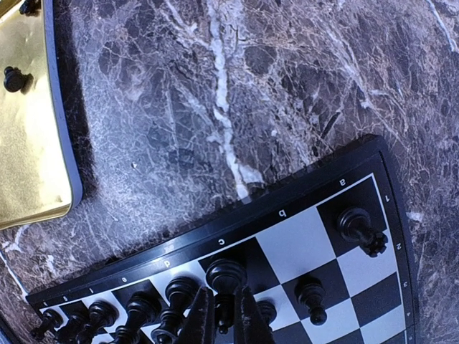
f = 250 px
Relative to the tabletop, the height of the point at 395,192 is 17 millimeters.
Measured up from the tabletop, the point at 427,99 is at 0 millimeters.
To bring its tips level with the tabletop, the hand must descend 40 millimeters.
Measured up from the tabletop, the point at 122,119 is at 0 millimeters.
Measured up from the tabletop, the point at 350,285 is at 17 millimeters.
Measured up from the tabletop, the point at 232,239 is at 17 millimeters.
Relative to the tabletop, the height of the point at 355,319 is 16 millimeters.
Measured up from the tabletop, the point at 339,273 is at 17 millimeters.
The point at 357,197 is 17 millimeters above the tabletop.
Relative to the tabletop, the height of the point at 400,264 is 16 millimeters.
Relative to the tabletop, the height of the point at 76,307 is 17 millimeters.
